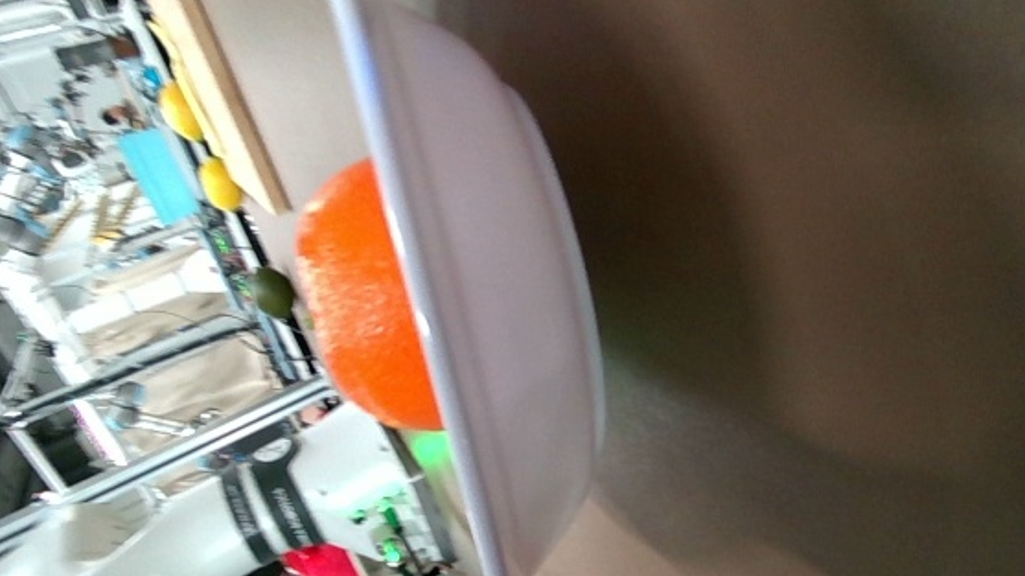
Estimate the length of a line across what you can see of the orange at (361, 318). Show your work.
Real size ~ 5.8 cm
Endpoints: (325, 186), (392, 426)
Size in the image = sqrt((392 - 325)**2 + (426 - 186)**2) = 249 px
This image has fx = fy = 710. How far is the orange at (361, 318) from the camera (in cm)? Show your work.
Distance from the camera = focal length * real size / size in the image = 710 * 5.8 / 249 = 16.5 cm
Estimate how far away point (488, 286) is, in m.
0.116
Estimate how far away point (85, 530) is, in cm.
74.1
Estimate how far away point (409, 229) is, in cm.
10.4
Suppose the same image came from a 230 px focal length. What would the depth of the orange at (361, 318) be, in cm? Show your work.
Distance from the camera = focal length * real size / size in the image = 230 * 5.8 / 249 = 5.4 cm
